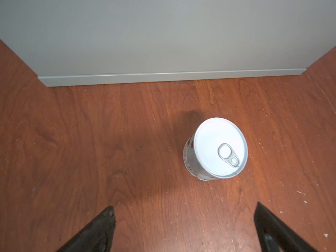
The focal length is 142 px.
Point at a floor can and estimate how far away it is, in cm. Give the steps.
Pixel: (216, 148)
Edge pixels: (211, 118), (218, 178)
Span in the image = √((218 - 211)² + (178 - 118)²) = 60 px
Actual span ≈ 7.3 cm
Distance from the camera = focal length × actual span / span in the image = 142 × 7.3 / 60 = 17.3 cm
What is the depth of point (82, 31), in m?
0.162
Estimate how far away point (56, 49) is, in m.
0.173
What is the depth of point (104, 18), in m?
0.155
